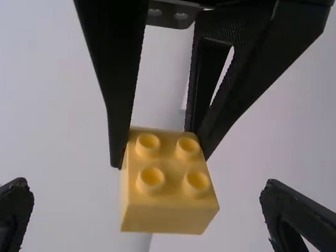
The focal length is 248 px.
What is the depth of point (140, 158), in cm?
8.9
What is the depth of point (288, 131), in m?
0.243
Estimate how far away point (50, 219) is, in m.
0.411
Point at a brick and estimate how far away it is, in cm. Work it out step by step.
Pixel: (168, 181)
Edges: (168, 233), (172, 131)
Span in the image = √((172 − 168)² + (233 − 131)²) = 102 px
True span ≈ 3.7 cm
Depth = focal length × true span ÷ span in the image = 248 × 3.7 ÷ 102 = 9.0 cm
